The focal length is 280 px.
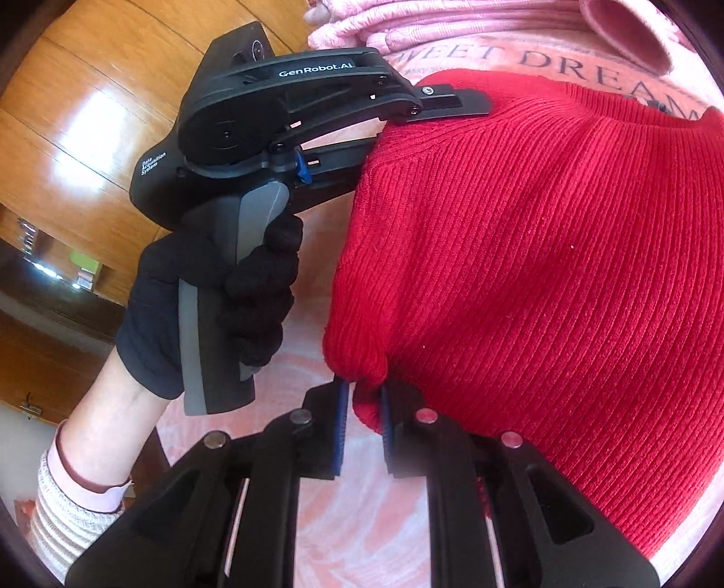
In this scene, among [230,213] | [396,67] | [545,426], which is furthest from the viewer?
[396,67]

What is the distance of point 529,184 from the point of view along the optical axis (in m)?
0.10

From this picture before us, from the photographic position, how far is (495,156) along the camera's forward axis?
4.30 inches

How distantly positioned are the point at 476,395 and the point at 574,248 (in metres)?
0.07

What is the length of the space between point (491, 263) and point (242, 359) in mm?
122

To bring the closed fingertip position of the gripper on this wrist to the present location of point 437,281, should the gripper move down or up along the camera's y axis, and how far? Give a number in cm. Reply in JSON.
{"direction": "up", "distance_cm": 4.3}

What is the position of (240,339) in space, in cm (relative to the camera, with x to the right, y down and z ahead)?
(-5.8, 2.1, 12.2)

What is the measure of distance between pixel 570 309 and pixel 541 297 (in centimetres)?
1.3

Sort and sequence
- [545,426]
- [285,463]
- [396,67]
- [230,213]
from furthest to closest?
[396,67], [230,213], [545,426], [285,463]

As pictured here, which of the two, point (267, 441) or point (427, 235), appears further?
point (427, 235)

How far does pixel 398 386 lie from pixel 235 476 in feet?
0.21

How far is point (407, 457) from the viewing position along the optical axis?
0.07 meters

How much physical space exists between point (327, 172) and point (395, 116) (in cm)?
4.9

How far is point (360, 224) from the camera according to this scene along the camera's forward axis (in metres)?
0.12

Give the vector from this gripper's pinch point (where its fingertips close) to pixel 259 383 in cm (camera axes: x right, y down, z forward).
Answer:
(-7.7, 2.7, 5.5)

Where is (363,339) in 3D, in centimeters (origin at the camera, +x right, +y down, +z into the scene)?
(0.0, 1.7, 11.0)

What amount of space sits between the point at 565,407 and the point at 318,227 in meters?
0.20

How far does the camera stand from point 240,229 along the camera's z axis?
0.385 ft

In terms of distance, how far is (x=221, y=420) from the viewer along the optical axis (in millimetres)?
196

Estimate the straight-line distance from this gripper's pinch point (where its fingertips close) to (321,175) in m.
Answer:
0.11

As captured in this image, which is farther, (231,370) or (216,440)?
(231,370)

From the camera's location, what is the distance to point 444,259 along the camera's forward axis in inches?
4.57

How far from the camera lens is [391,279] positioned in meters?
0.12

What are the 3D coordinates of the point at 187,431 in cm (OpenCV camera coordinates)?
(-18.5, 14.1, 22.1)

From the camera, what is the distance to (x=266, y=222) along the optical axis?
4.69 inches

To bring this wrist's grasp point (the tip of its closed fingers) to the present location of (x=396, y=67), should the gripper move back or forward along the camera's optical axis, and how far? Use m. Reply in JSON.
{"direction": "forward", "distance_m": 0.132}

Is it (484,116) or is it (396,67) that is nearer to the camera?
(484,116)
